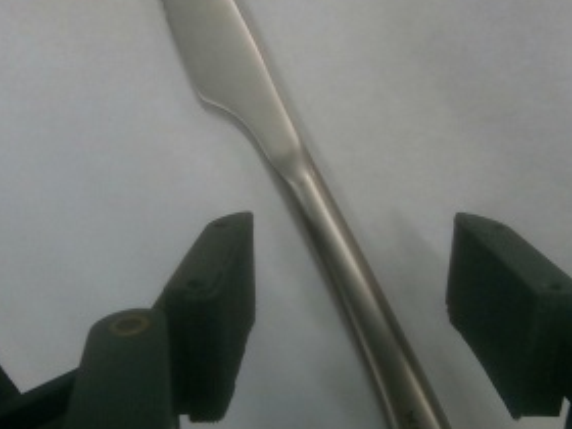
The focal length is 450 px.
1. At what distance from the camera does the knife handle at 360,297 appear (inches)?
Roughly 4.9 in.
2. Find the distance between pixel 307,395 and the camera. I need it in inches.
It's 4.8 in away.
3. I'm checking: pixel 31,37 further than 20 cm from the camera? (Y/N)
N
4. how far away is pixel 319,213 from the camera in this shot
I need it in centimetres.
It's roughly 12.6 cm from the lens.
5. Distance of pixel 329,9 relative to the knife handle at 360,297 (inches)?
3.3 in or so.
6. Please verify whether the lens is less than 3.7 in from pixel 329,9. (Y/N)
N
